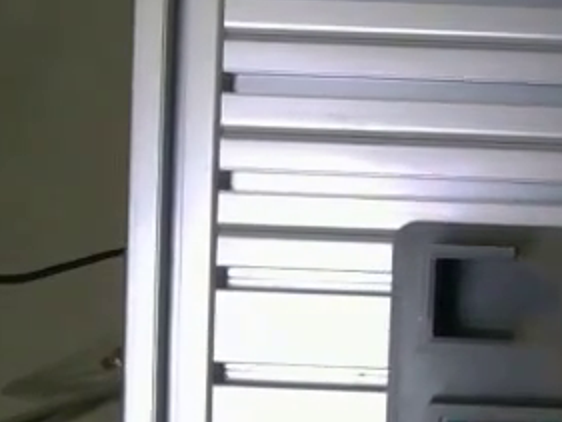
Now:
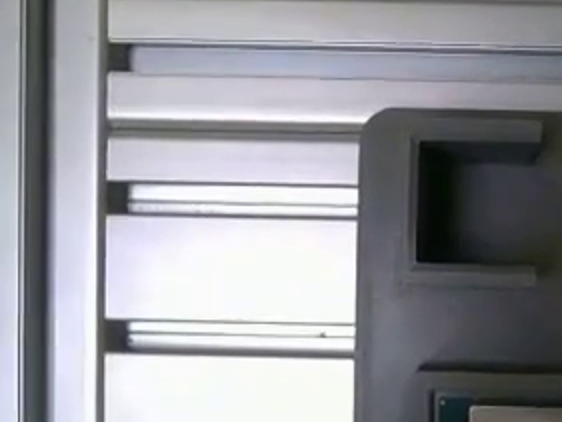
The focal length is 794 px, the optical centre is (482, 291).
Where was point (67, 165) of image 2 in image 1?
[188, 255]
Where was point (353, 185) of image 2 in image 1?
[388, 271]
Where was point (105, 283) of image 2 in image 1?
[213, 336]
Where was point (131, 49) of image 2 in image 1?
[232, 174]
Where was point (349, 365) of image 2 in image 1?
[383, 396]
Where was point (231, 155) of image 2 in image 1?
[302, 250]
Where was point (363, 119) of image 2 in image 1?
[396, 226]
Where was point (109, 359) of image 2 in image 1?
[215, 389]
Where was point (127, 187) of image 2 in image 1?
[228, 269]
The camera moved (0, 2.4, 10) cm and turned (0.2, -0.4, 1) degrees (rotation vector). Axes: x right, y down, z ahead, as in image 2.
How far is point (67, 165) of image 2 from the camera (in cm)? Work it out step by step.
In image 1: (188, 255)
Lens distortion: small
With the camera's turn undone = (188, 255) rotated by (-0.2, 0.4, -1) degrees = (194, 263)
Parallax in x = 194 - 67 = 127 px
Pixels from centre = 194 - 482 = -288 px
Depth = (focal length · move right - pixels from centre · move ahead) / parallax = (794 · 0 - (-288) · 10) / 127 = (0 - (-2880)) / 127 = 2880 / 127 = 22.7 cm
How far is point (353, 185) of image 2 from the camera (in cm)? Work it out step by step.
In image 1: (388, 271)
Lens distortion: small
With the camera's turn undone = (388, 271) rotated by (-0.2, 0.4, -1) degrees = (393, 275)
Parallax in y = 275 - 185 = 90 px
Pixels from centre = 275 - 291 = -16 px
Depth = (focal length · move down - pixels from centre · move ahead) / parallax = (794 · 2.4 - (-16) · 10) / 90 = (1905.6 - (-160)) / 90 = 2065.6 / 90 = 23.0 cm
